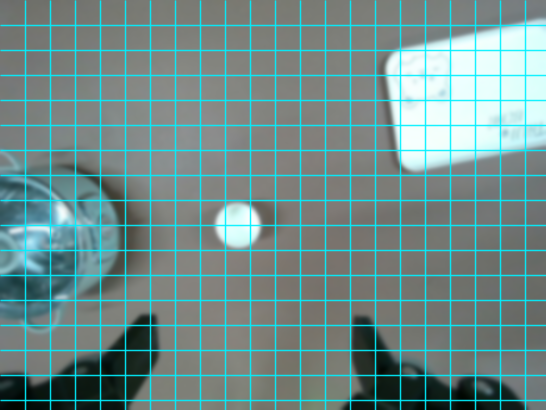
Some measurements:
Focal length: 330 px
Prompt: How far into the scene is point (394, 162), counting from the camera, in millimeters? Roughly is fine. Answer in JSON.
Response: {"answer_mm": 628}

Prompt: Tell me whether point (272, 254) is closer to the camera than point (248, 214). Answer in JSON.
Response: {"answer": false}

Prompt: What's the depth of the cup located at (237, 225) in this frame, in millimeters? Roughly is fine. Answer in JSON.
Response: {"answer_mm": 561}

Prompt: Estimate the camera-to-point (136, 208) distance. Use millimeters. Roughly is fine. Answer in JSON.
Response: {"answer_mm": 646}

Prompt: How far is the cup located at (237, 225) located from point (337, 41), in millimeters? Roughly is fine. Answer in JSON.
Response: {"answer_mm": 378}

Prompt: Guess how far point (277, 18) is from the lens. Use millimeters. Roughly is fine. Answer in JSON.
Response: {"answer_mm": 592}

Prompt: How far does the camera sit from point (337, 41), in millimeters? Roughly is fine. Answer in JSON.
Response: {"answer_mm": 597}

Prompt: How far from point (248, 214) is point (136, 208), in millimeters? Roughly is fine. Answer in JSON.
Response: {"answer_mm": 243}

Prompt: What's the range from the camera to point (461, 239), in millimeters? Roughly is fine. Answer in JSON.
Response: {"answer_mm": 650}

